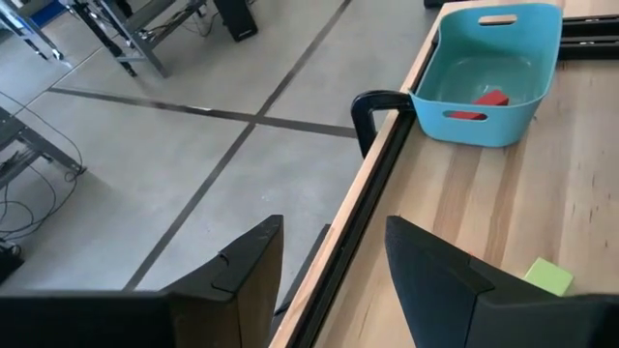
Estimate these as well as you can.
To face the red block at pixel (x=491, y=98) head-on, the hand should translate 224 millimetres right and 14 millimetres up.
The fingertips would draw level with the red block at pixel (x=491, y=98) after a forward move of 321 millimetres.
